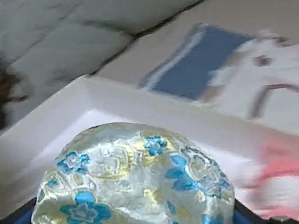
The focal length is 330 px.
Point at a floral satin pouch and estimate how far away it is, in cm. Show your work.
Location: (136, 204)
Endpoints: (33, 210), (234, 204)
Size in the image = √((234 − 33)² + (210 − 204)²) = 201 px
True size ≈ 7.2 cm
Depth = focal length × true size / size in the image = 330 × 7.2 / 201 = 11.8 cm
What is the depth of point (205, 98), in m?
0.384
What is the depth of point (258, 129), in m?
0.288
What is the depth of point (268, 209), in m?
0.226
